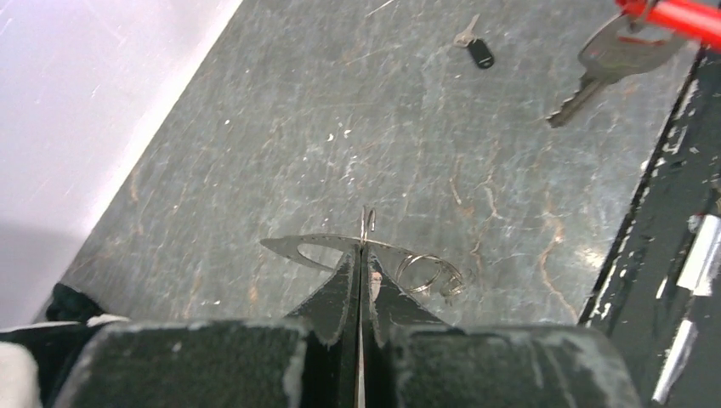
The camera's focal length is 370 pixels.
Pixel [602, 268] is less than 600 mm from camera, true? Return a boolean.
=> true
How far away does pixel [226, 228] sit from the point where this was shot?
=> 52.0 cm
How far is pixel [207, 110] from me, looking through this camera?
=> 62.2 cm
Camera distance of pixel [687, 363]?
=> 29.2 cm
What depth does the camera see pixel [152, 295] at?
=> 52.9 cm
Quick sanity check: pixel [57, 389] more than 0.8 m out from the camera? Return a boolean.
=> false
